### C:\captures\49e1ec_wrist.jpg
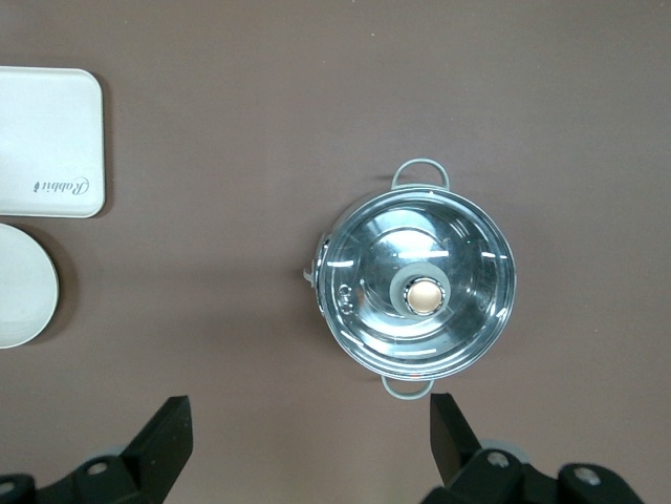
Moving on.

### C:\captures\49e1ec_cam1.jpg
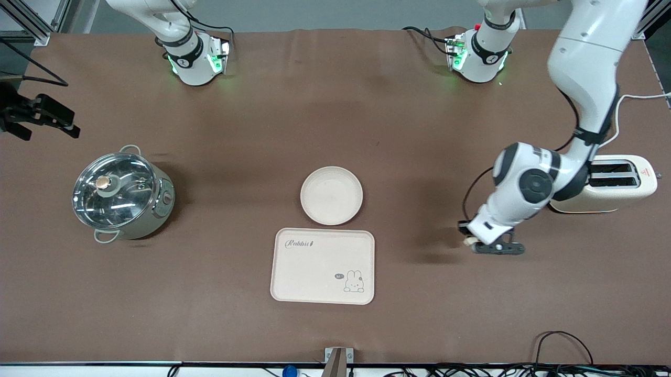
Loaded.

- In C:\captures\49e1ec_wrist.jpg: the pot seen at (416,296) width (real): 238 millimeters
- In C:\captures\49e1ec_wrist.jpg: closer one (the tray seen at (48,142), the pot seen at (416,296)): the pot
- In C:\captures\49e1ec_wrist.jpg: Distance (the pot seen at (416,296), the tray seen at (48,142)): 596 millimeters
